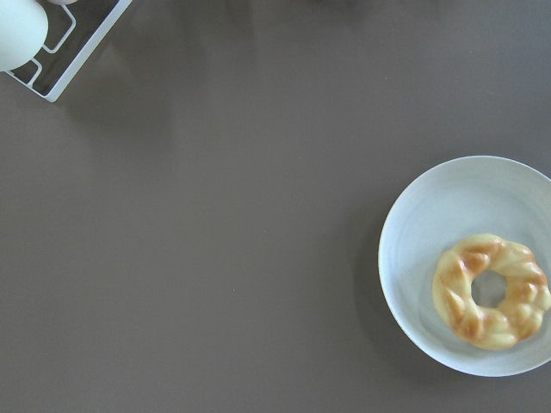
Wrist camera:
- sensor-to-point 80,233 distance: 15.8 in
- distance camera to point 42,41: 13.6 in
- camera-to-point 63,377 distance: 15.1 in
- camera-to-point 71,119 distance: 16.4 in
